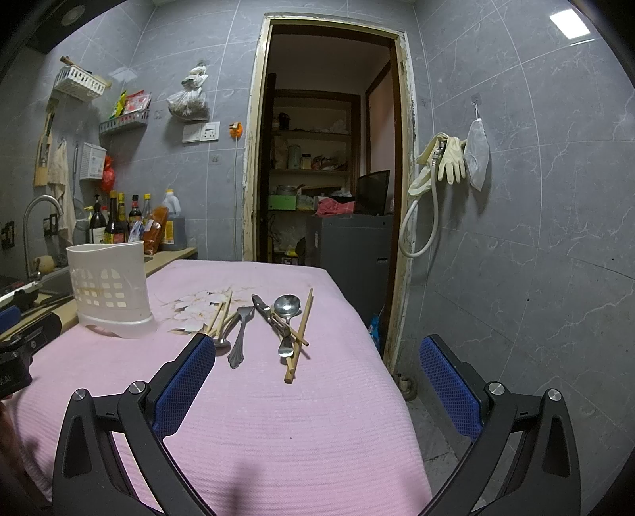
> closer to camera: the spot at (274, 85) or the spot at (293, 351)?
spot at (293, 351)
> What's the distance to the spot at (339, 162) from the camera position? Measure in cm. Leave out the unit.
218.8
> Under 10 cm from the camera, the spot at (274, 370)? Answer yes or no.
No.
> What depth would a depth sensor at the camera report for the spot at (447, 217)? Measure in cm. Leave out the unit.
91.4
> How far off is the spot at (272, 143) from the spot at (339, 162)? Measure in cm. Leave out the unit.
66.5
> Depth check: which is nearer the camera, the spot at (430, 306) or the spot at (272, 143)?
spot at (430, 306)
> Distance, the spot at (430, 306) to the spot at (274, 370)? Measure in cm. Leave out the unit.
99.0
